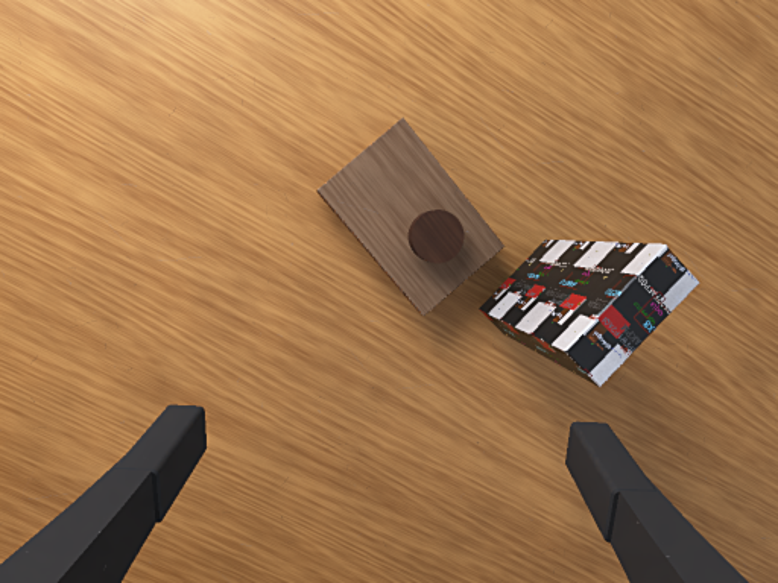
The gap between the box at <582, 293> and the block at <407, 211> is 2.7 cm.
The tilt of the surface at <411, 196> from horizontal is 0°.
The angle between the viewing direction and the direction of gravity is 10°.
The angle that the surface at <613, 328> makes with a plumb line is 90°.
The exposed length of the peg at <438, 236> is 1.5 cm.
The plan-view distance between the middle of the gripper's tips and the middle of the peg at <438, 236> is 8.2 cm.
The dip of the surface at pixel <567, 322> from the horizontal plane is 90°.
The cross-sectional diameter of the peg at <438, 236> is 3.6 cm.
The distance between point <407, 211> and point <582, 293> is 13.4 cm.
